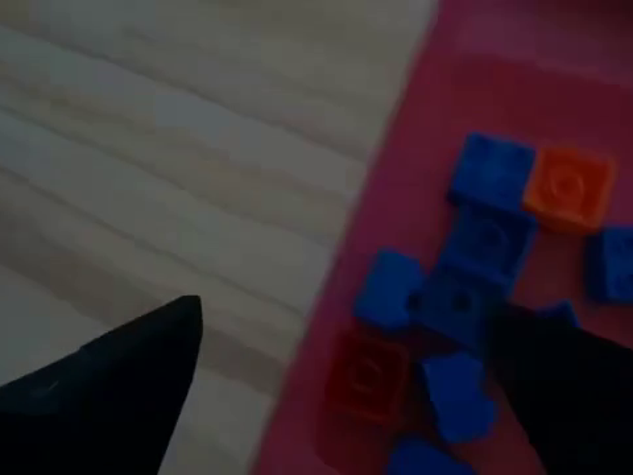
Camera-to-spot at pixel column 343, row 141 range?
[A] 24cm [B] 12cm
A
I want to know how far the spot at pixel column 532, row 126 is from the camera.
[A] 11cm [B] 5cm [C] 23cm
C
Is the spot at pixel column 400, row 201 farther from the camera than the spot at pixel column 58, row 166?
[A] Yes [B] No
B
